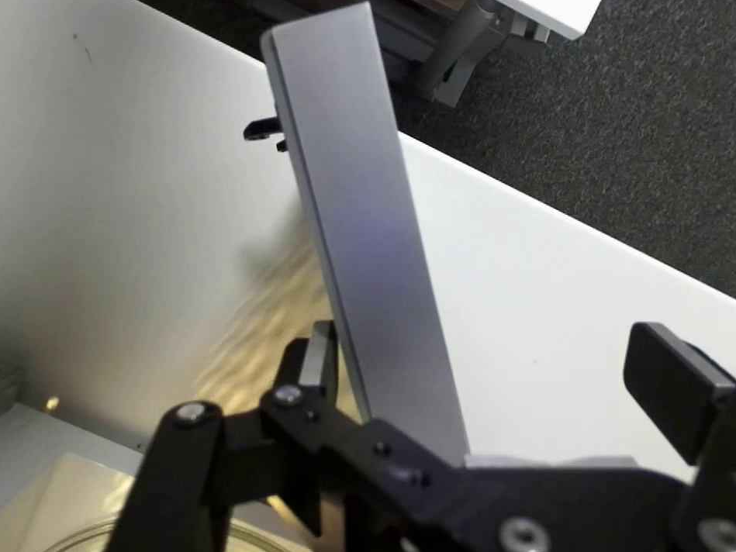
Estimate how far the spot at pixel (361, 478) lies from the spot at pixel (686, 28) in the physical scene. A rough figure will do.
152 cm

Say how far the spot at pixel (570, 153) is from the spot at pixel (280, 228). A rough figure will do.
110 cm

Please report the distance between the lens and the spot at pixel (139, 100). A rough figure will do.
37 cm

